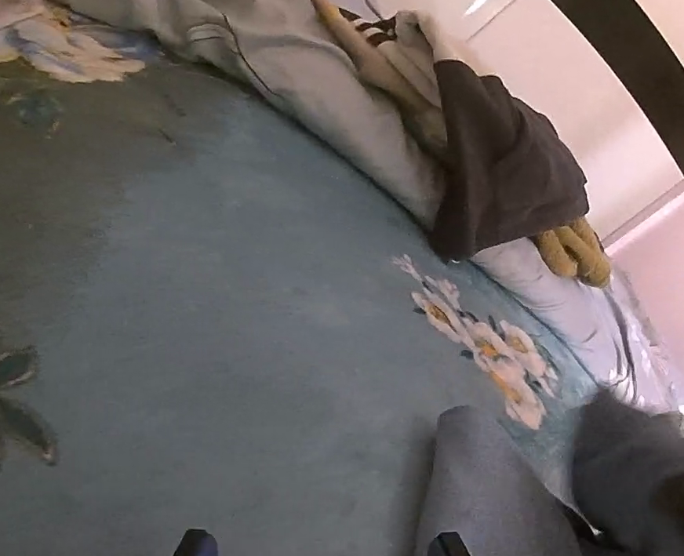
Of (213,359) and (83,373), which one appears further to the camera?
(213,359)

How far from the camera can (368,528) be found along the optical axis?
195 millimetres

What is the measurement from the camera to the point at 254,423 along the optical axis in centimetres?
19.6

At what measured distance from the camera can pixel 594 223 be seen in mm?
1920

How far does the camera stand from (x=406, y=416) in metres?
0.271

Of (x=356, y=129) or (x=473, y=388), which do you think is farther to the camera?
(x=356, y=129)

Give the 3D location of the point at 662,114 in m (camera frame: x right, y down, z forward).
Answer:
(1.268, -0.764, 1.578)

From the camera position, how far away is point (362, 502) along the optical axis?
0.669 ft

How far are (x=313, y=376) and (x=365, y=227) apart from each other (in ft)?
0.621

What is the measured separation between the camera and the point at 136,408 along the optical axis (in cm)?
16.3

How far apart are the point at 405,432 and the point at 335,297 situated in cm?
9.5

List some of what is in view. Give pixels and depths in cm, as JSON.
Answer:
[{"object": "dark grey garment", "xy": [505, 167], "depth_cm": 44.3}, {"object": "teal floral bedspread", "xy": [119, 347], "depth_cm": 17.7}]

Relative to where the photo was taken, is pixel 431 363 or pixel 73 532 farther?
pixel 431 363

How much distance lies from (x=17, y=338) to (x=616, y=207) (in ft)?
7.154

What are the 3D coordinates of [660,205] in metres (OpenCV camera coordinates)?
(2.345, -0.712, 3.043)

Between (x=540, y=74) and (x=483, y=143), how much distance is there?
147.1cm

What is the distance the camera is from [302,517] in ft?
0.580

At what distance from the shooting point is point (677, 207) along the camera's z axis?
2.966m
